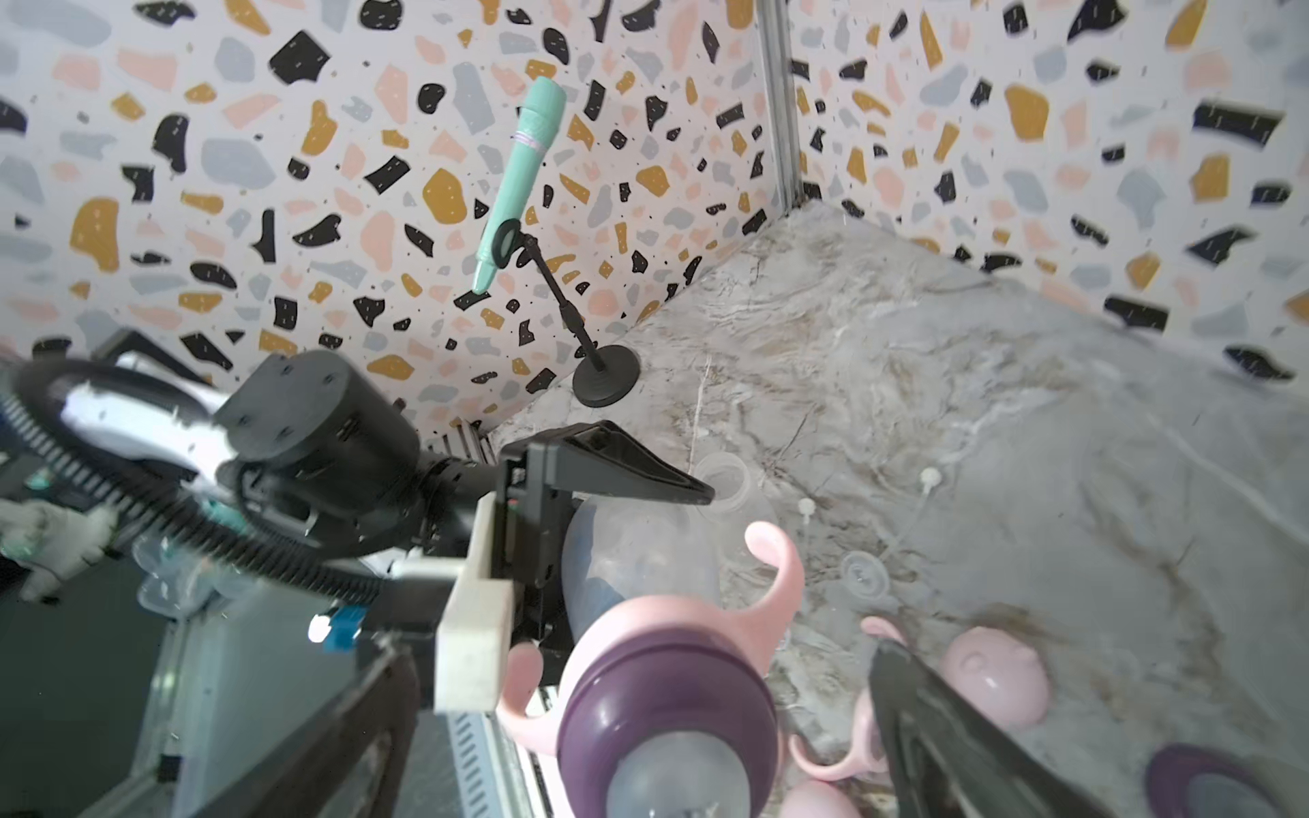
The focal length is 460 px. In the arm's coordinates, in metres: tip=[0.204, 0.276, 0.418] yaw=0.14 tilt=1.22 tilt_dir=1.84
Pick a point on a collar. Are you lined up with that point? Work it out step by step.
Collar: at (664, 708)
Spot straight below the gripper: (687, 702)
Offset right in the picture: about -0.005 m
Offset up in the picture: about -0.001 m
Picture right, in the arm's axes = (cos(yaw), sin(yaw)) = (cos(0.14), sin(0.14)) = (0.990, 0.140)
Picture up, in the arm's axes = (-sin(yaw), cos(yaw)) = (-0.140, 0.990)
Move = offset right * picture right + offset up * picture up = -0.005 * (0.990, 0.140) + (-0.001) * (-0.140, 0.990) = (-0.005, -0.002) m
New position = tip + move = (0.204, 0.276) + (-0.005, -0.002) = (0.199, 0.274) m
Distance to move = sqrt((-0.005)^2 + (-0.002)^2) = 0.005 m
Lined up (within 0.02 m)? 0.005 < 0.02, so yes
